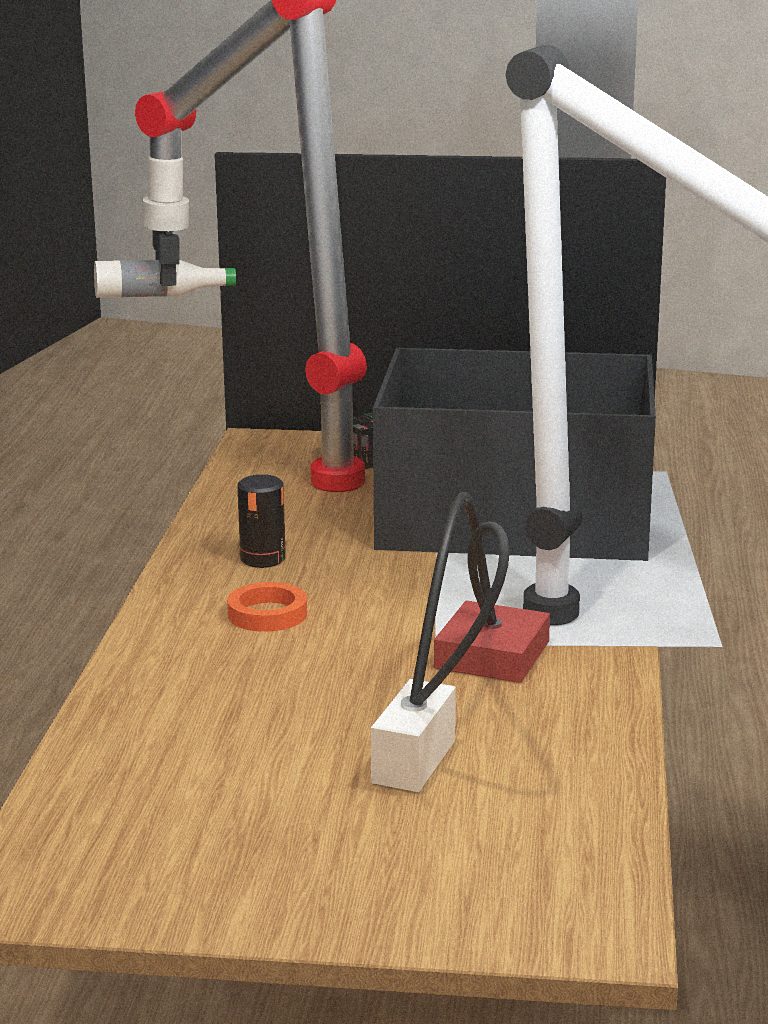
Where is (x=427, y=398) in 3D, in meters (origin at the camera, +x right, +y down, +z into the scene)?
(0.069, -0.181, 2.855)

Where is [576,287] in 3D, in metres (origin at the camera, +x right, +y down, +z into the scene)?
(0.325, -0.379, 3.026)

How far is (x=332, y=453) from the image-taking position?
285.5 cm

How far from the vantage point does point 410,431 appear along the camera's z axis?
2.567 metres

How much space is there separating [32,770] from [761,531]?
9.486 ft

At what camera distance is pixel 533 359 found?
7.521 ft

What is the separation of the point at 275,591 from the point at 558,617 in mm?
391

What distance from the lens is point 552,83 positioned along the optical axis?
215.2cm

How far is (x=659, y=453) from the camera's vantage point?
16.840 ft

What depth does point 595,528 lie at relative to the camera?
101.93 inches

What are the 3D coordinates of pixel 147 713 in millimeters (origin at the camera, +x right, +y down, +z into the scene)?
(-287, 245, 2181)

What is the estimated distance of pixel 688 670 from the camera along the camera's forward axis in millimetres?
3871

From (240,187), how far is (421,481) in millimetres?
729

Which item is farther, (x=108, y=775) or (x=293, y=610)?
(x=293, y=610)

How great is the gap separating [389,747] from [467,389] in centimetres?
97.1

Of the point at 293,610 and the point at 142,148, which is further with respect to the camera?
the point at 142,148

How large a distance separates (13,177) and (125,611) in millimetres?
3673

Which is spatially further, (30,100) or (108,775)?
(30,100)

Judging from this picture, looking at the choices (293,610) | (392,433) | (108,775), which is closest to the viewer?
(108,775)

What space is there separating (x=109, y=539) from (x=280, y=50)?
6.953 feet

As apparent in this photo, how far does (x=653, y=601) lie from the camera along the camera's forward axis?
246.9 cm

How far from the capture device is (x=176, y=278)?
2.955m

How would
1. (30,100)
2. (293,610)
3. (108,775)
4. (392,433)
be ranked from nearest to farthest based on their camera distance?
(108,775)
(293,610)
(392,433)
(30,100)
